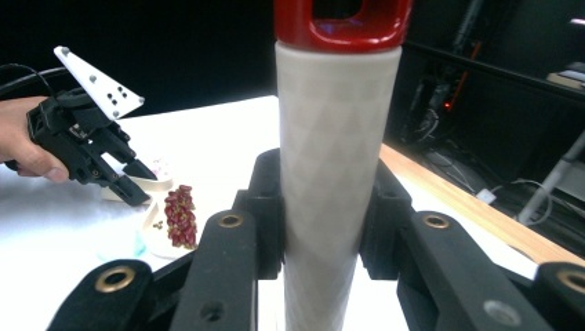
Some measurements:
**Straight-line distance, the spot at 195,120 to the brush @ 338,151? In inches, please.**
Around 21 in.

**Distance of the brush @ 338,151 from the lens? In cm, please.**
Looks like 7 cm.

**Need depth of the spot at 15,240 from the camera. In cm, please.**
It's 30 cm away.

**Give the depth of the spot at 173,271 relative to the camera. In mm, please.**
Maybe 68 mm.

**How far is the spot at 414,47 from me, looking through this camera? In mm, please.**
Roughly 1149 mm.

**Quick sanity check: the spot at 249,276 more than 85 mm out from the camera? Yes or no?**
no

